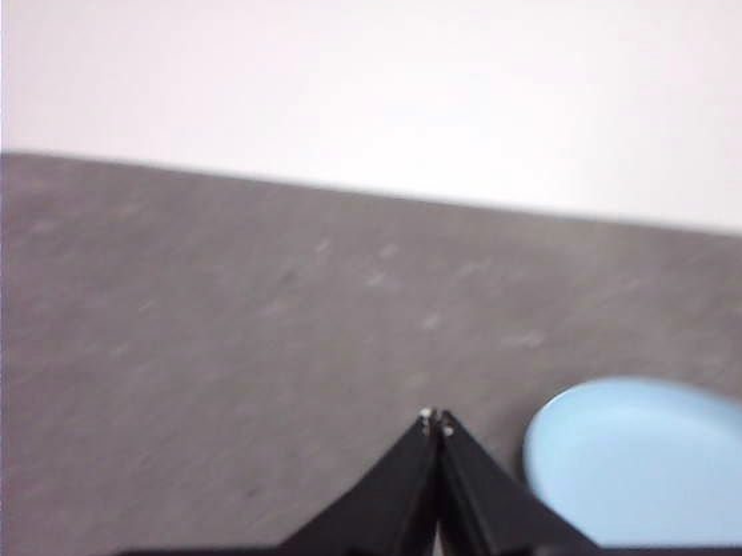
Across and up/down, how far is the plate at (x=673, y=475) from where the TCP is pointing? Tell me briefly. Go 5.5 inches right and 5.7 inches down.
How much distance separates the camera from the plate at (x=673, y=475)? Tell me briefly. Close to 14.1 inches.
